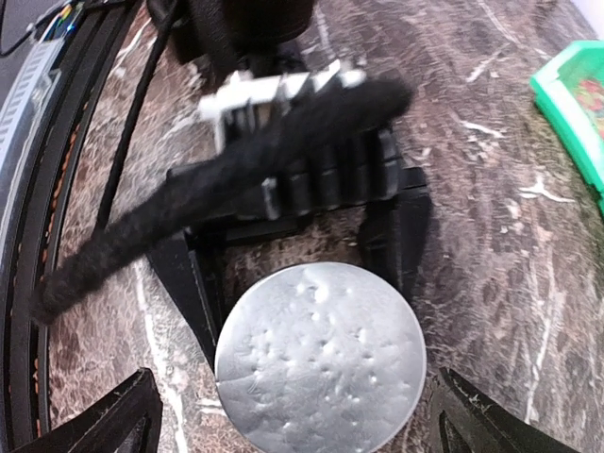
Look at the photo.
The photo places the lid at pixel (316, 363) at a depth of 111 mm.
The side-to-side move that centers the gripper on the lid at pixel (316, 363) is 8 mm right.
